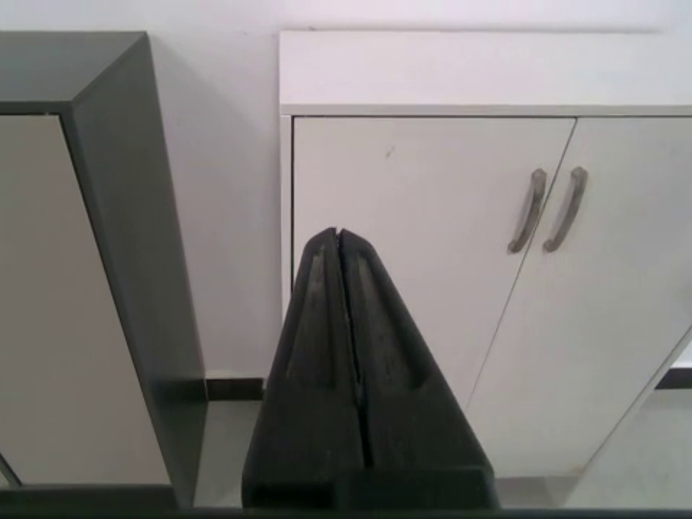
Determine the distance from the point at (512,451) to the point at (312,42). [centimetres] My estimate is 65.5 cm.
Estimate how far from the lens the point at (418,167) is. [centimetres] Its depth is about 42.0 cm.
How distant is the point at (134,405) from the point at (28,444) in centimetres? Best guess: 19.8 cm.
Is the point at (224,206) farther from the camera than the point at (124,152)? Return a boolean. true
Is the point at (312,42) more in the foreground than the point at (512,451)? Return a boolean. true
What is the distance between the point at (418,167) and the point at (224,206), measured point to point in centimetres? Estimated: 39.0 cm.
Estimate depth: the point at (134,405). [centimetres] About 58.6 cm from the camera.
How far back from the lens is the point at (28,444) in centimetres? Close to 62.9 cm.
